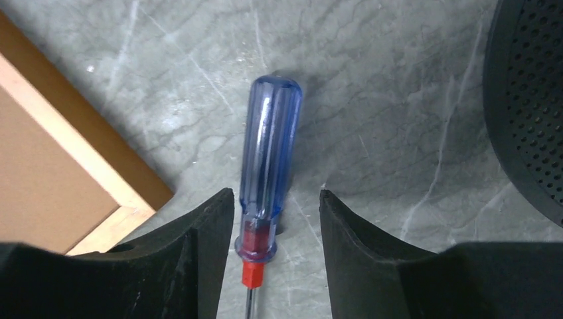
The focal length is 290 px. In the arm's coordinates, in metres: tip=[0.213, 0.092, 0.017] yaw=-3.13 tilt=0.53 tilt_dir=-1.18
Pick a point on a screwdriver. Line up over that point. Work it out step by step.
Screwdriver: pixel (276, 94)
Going straight down, the gripper lands at: (275, 194)
Gap right in the image ~ 0.003 m
Gap up in the image ~ 0.052 m
Image right, in the arm's axes = (cos(yaw), sin(yaw)) = (cos(-3.13), sin(-3.13)) = (-1.000, -0.012)
Image up, in the arm's axes = (-sin(yaw), cos(yaw)) = (0.012, -1.000)
Move = gap right * image right + gap up * image up = 0.003 * (-1.000, -0.012) + 0.052 * (0.012, -1.000) = (-0.002, -0.052) m
New position = tip + move = (0.213, 0.092) + (-0.002, -0.052) = (0.211, 0.040) m
Distance to move = sqrt((-0.002)**2 + (-0.052)**2) = 0.052 m
Lined up before moving (within 0.02 m)? 0.052 >= 0.02, so no
